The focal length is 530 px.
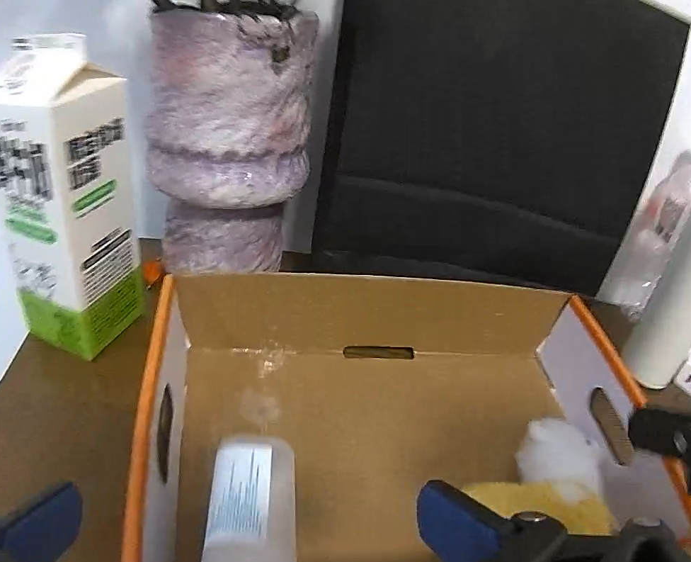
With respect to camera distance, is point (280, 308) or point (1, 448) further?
point (280, 308)

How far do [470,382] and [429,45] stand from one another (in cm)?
25.3

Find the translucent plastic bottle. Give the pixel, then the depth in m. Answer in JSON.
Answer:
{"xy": [250, 512], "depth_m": 0.214}

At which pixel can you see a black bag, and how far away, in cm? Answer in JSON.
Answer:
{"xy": [491, 122], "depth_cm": 36.5}

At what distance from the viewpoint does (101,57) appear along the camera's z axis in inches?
16.67

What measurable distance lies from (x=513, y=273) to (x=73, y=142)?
346 mm

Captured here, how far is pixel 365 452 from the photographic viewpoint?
13.11 inches

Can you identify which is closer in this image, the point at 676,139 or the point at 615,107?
the point at 615,107

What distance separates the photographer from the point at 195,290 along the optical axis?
35.8 centimetres

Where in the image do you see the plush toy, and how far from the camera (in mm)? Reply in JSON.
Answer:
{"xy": [558, 477], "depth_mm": 281}

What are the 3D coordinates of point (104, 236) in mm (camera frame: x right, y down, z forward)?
(-160, -33, 329)

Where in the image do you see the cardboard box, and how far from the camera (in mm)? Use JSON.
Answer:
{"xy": [371, 314], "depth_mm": 394}

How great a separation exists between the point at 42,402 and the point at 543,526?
338 millimetres

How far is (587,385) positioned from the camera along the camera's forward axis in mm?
374

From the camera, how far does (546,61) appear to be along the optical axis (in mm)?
340

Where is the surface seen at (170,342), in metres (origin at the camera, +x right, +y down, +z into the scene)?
(-0.108, 0.037, 0.314)

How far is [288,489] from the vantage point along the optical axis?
0.24 metres

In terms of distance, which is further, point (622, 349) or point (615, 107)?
point (622, 349)

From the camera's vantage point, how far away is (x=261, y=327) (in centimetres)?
38.3

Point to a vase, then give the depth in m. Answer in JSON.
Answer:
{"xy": [229, 137], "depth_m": 0.349}

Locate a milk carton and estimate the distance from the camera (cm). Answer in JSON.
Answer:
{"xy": [66, 193], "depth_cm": 28.2}

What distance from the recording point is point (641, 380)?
0.45m

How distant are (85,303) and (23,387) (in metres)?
0.08
